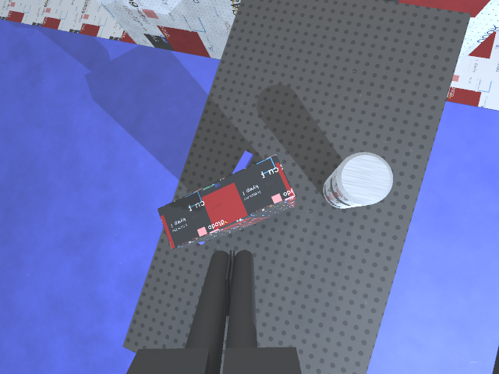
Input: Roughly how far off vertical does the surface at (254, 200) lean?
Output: Roughly 90 degrees
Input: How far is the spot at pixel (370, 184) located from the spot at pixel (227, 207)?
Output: Roughly 5.8 inches
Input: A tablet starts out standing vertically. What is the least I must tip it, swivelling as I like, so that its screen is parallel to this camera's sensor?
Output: Roughly 78 degrees
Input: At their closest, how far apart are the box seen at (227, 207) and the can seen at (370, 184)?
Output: Roughly 1.8 inches
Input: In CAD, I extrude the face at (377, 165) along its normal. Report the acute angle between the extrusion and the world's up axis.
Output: Roughly 0 degrees
